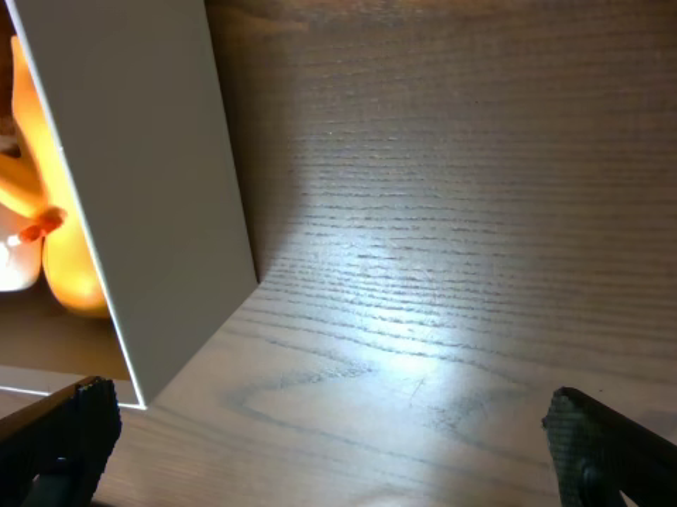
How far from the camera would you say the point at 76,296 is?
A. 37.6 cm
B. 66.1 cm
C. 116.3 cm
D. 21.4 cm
D. 21.4 cm
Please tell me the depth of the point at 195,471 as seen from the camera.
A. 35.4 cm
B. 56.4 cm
A. 35.4 cm
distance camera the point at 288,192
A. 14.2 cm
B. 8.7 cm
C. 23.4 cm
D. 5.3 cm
C. 23.4 cm
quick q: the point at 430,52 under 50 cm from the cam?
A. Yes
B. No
A. Yes
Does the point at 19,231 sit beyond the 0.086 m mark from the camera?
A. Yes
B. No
A. Yes
